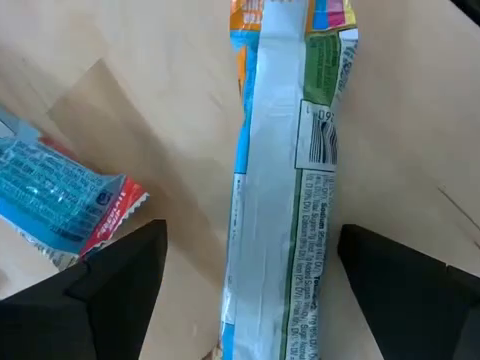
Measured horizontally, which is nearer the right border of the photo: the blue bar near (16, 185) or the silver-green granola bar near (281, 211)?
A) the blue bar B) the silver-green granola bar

B

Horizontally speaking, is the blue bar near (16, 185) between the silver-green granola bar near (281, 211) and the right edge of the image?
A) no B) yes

A

